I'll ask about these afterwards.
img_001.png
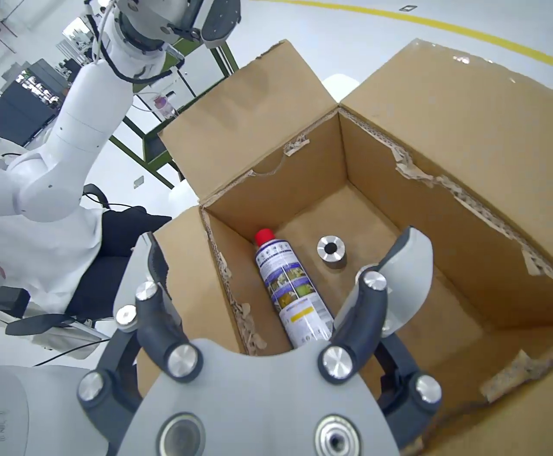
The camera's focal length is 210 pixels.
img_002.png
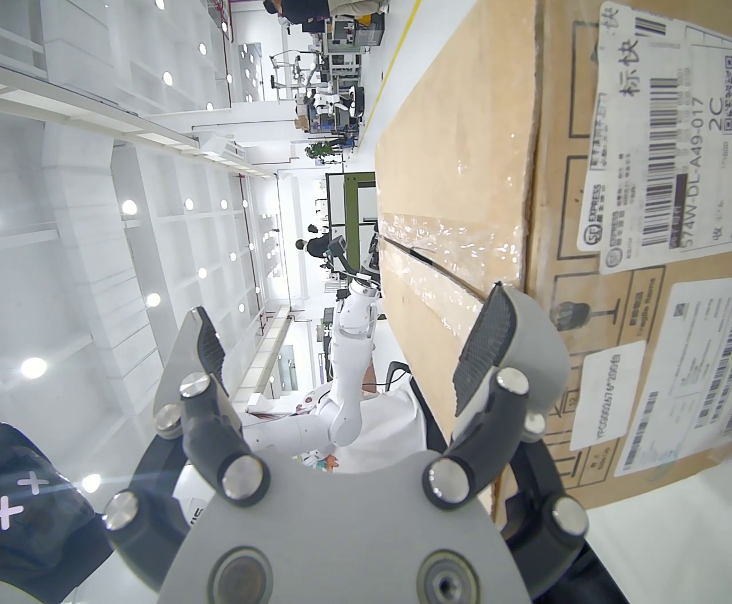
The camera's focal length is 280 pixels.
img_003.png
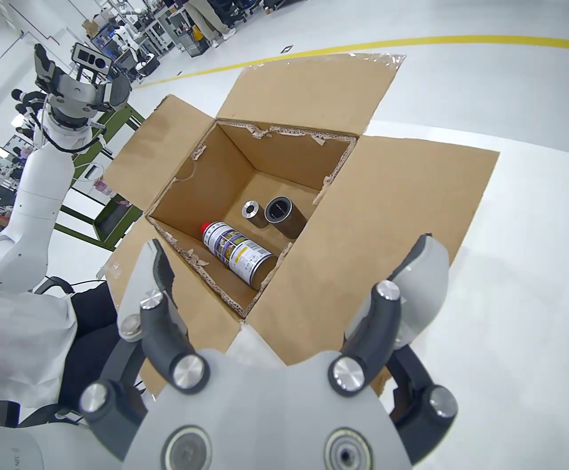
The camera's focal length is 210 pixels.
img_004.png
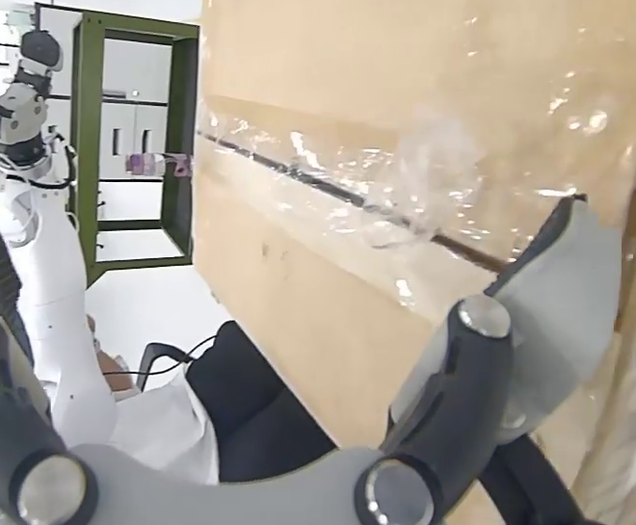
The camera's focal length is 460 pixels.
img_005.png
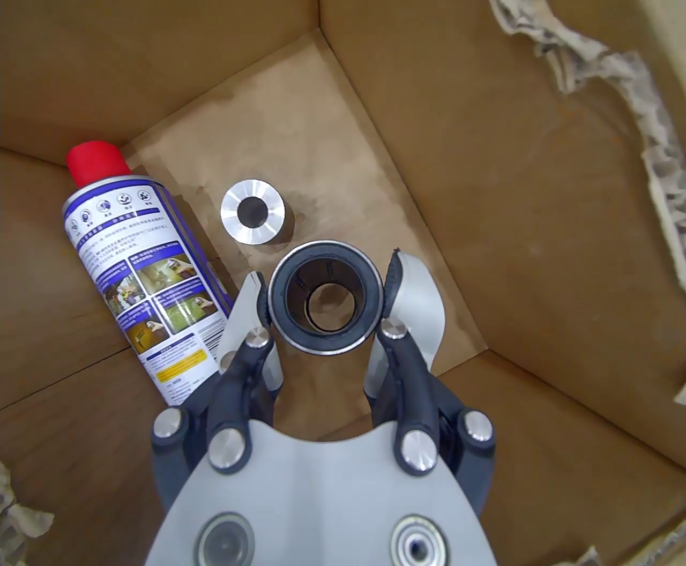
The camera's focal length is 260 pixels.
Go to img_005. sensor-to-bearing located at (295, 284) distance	11.9 cm
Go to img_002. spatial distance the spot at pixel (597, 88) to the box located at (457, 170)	6.1 cm
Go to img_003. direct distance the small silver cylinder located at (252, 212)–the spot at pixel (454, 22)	215.6 cm
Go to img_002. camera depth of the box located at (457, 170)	12.8 cm
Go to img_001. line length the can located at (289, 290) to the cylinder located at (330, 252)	8.5 cm
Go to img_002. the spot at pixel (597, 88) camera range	7.2 cm
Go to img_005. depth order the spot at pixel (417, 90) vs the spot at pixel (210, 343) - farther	the spot at pixel (210, 343)
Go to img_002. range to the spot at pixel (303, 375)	627.3 cm
